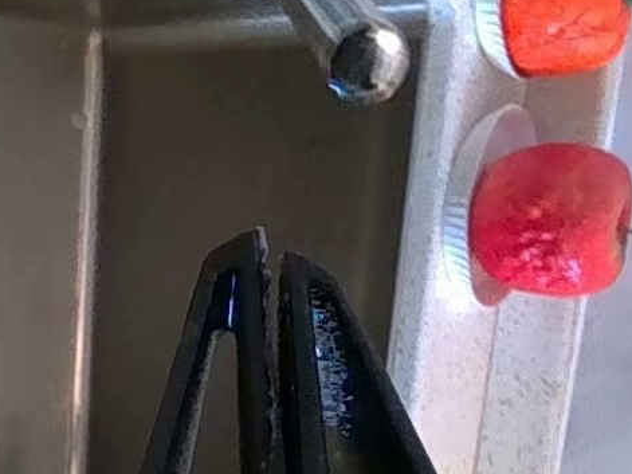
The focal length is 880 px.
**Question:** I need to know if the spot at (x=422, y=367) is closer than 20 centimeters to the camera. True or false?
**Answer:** false

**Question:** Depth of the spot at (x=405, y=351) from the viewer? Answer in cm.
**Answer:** about 44.8 centimeters

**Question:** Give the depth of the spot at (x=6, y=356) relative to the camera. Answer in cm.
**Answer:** about 48.8 centimeters

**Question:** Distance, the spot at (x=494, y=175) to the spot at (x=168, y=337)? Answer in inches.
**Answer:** about 8.1 inches

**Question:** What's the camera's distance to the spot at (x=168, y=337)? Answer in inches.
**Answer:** about 20.5 inches

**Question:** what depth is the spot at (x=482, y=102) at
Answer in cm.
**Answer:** about 48.0 centimeters

